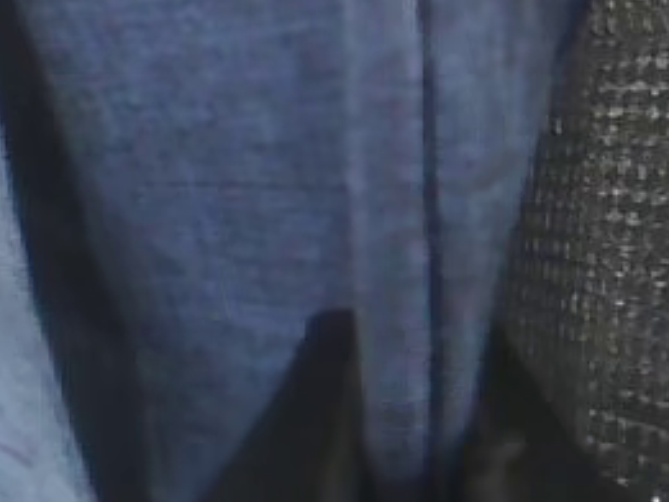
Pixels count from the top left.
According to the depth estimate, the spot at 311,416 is 0.098 m from the camera.
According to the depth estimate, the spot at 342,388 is 0.102 m from the camera.
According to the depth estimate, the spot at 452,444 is 0.094 m from the camera.
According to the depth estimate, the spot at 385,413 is 0.098 m from the camera.
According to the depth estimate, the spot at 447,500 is 0.091 m from the camera.
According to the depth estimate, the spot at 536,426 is 0.096 m from the camera.
